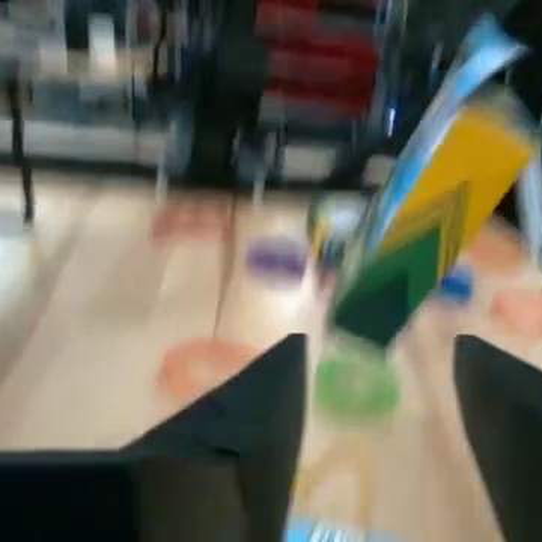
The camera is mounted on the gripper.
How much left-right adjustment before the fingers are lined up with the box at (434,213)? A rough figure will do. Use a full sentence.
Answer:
With respect to the gripper tips, the lateral displacement of the box at (434,213) is 2 centimeters to the right.
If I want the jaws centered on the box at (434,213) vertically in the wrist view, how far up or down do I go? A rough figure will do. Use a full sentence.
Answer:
In the wrist view, the vertical jog that puts the tool tip in line with the box at (434,213) is 2 centimeters up.
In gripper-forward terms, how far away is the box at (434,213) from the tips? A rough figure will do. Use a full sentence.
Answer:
Projected onto the approach axis, the distance from the fingertips to the box at (434,213) comes to 6 centimeters.
